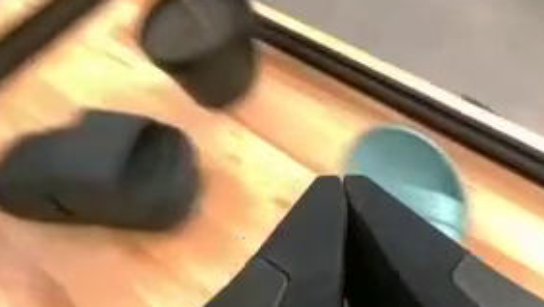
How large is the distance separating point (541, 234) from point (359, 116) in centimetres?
20.1

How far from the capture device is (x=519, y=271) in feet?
1.593

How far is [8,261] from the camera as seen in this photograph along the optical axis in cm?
63.3

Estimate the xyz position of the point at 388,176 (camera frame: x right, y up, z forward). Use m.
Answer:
(0.086, -0.016, 0.463)

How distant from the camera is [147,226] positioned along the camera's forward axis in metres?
0.589

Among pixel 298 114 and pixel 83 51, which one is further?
pixel 83 51

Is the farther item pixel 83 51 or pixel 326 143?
pixel 83 51

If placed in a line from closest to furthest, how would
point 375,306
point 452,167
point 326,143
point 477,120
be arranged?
point 375,306 < point 452,167 < point 477,120 < point 326,143

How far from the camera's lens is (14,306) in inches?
23.61

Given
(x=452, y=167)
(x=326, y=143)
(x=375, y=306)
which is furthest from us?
(x=326, y=143)

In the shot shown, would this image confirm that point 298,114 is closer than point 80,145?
No

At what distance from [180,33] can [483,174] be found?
31.8 cm

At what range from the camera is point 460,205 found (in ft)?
1.442

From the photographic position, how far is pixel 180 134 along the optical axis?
22.21 inches

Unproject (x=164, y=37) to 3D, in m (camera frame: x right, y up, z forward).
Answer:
(-0.107, 0.117, 0.626)

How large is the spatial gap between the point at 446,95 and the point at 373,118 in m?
0.073

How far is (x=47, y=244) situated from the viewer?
24.91 inches

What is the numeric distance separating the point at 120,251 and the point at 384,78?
0.302m

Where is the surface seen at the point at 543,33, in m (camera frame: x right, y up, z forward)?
(0.790, 0.348, 1.779)

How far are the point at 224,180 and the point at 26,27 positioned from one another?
419mm

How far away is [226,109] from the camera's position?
0.672 m

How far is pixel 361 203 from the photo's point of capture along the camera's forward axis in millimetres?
93
